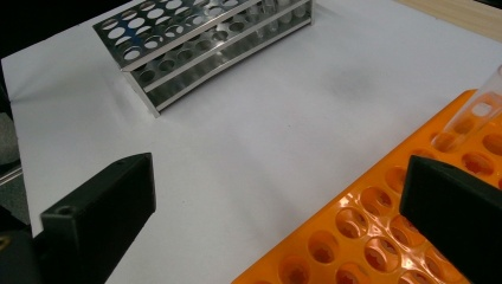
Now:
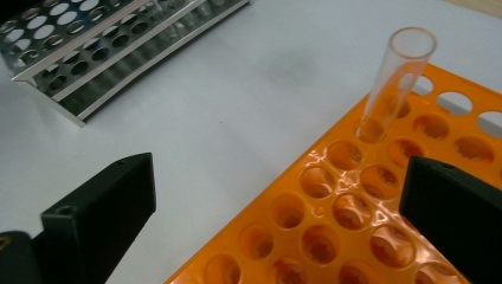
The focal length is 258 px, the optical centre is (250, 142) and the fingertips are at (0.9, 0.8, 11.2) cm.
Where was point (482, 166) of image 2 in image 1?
out of view
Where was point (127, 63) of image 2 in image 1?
[207, 64]
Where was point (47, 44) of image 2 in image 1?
[149, 42]
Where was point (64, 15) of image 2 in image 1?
[161, 19]
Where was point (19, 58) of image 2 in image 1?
[125, 52]
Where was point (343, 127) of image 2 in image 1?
[420, 136]
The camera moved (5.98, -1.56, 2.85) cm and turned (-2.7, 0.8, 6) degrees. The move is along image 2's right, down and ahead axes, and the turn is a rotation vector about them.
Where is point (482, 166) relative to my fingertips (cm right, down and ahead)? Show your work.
Match in image 1: out of view, so can't triangulate
Depth by eye ≈ 12.7 cm
Right of the camera ≈ 11.6 cm
Down from the camera ≈ 1.2 cm
From the fingertips = (right, down, depth) − fingertips = (11.6, 1.2, 12.7) − (0.9, 0.8, 11.2) = (10.7, 0.4, 1.5) cm
Between the fingers? no
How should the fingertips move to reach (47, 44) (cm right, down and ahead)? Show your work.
Match in image 1: (149, 42)
Lens distortion: small
With the camera's turn undone = (149, 42) rotated by (2.7, -0.8, -6) degrees = (132, 39)
Parallax in x = 132 − 47 = 85 px
Pixels from centre = 132 − 250 = -118 px
Depth = (focal length × move right − pixels from centre × move ahead) / parallax = (258 × 5.98 − (-118) × 2.85) / 85 = (1542.84 − (-336.3)) / 85 = 1879.14 / 85 = 22.1 cm
Right of the camera ≈ -17.5 cm
Down from the camera ≈ -8.6 cm
From the fingertips = (right, down, depth) − fingertips = (-17.5, -8.6, 22.1) − (0.9, 0.8, 11.2) = (-18.4, -9.4, 10.9) cm
Between the fingers? no
